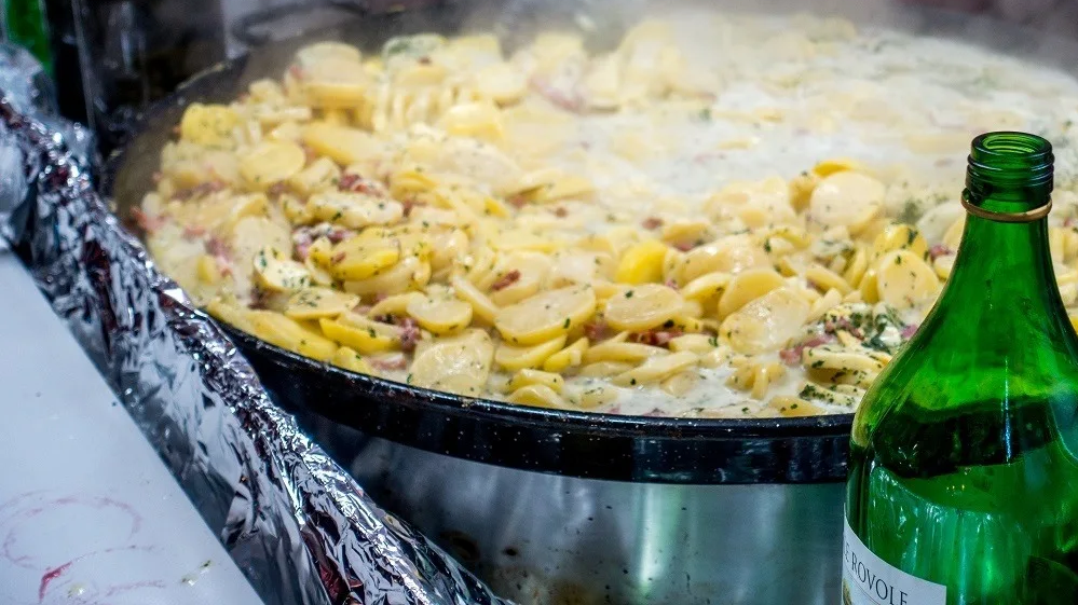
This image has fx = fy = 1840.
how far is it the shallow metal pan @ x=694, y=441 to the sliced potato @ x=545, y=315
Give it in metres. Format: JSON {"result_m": 0.21}
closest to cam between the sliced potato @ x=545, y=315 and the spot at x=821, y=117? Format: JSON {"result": "sliced potato @ x=545, y=315"}
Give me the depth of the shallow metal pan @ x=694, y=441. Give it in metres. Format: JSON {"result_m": 1.01}
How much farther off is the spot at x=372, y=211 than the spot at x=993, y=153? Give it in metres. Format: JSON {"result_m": 0.47}
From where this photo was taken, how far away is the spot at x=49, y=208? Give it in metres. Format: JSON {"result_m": 1.24}
